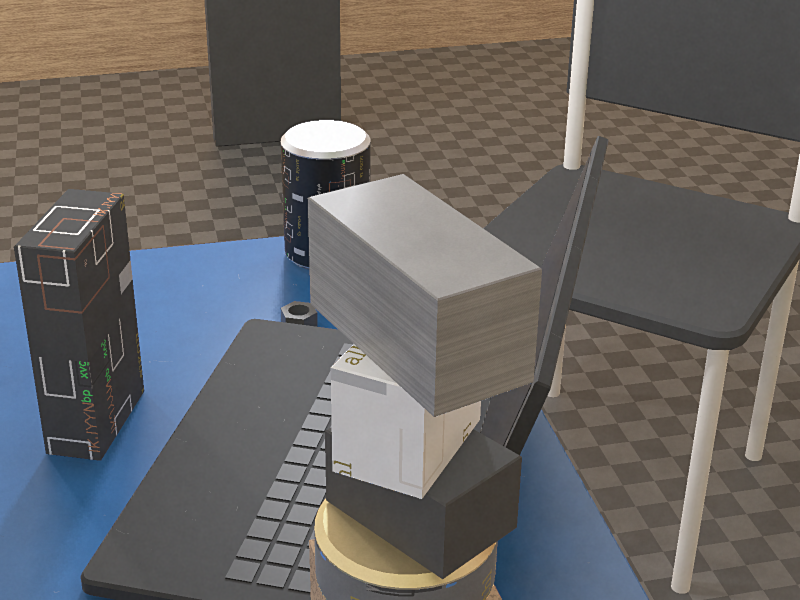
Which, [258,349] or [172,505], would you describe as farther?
[258,349]

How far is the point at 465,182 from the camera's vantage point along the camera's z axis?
3201mm

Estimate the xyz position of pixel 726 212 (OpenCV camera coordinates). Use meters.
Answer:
(0.512, -0.137, 2.028)

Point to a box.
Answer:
(81, 321)

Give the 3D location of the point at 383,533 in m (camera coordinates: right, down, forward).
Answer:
(-0.007, 0.105, 0.581)

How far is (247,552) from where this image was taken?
30.19 inches

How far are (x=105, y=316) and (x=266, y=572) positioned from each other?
0.208 meters

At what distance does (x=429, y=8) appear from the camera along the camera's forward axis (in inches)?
157.32

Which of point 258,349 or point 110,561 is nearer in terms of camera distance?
point 110,561

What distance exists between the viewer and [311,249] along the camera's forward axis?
0.557m

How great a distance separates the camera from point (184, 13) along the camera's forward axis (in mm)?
3802

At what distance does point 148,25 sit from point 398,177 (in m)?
3.394

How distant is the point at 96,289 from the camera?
824mm

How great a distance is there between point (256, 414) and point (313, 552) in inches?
10.68

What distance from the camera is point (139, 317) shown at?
1.024 m

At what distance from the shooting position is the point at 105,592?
74.6 cm

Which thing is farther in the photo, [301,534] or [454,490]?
[301,534]

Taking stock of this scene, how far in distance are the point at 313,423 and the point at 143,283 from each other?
0.264 meters
